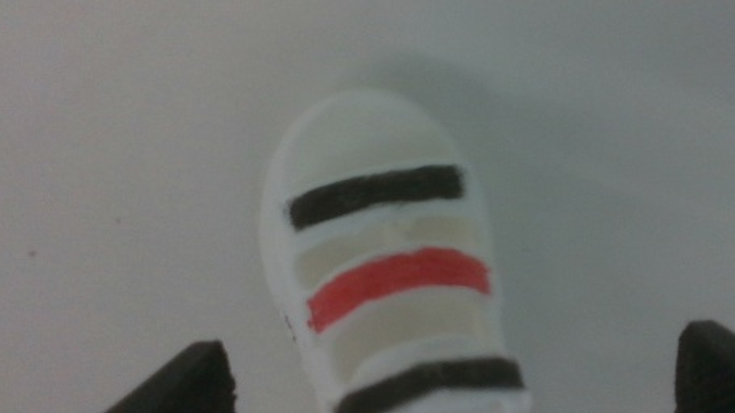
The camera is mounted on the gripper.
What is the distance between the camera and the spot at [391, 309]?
Roughly 15.7 cm.
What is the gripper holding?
Nothing.
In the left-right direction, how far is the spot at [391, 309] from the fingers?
Left: 1.4 cm.
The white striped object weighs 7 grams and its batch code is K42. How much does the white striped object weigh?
The white striped object weighs 7 grams.
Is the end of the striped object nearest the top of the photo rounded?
Yes, it's rounded.
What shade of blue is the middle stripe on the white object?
It's red, not blue.
